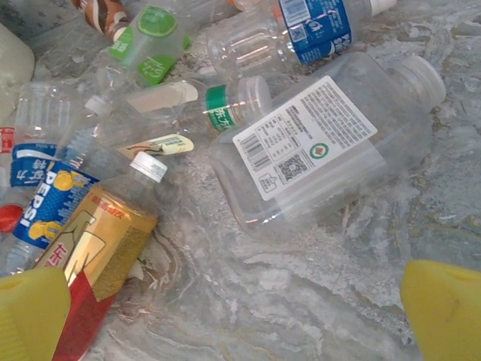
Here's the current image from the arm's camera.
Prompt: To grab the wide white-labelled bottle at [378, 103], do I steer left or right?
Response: Right

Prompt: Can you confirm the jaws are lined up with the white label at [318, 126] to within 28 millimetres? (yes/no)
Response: No

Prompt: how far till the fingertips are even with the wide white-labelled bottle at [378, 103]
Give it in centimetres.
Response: 14.1 centimetres

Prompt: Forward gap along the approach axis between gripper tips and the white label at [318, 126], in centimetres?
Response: 14.8 centimetres

